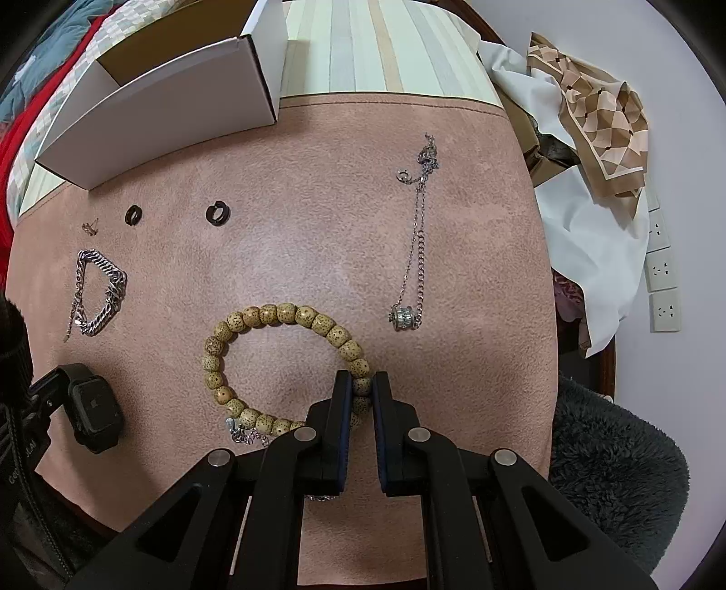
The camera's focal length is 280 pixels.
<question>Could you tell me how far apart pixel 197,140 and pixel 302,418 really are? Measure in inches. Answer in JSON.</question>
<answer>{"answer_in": 7.3}</answer>
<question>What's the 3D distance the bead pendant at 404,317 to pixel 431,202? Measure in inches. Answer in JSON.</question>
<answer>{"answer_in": 2.6}</answer>
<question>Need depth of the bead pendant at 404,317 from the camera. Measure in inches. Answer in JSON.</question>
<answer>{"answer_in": 5.3}</answer>
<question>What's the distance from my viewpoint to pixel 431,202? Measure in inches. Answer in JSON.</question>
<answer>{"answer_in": 5.6}</answer>
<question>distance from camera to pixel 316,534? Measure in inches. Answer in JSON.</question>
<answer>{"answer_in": 4.9}</answer>
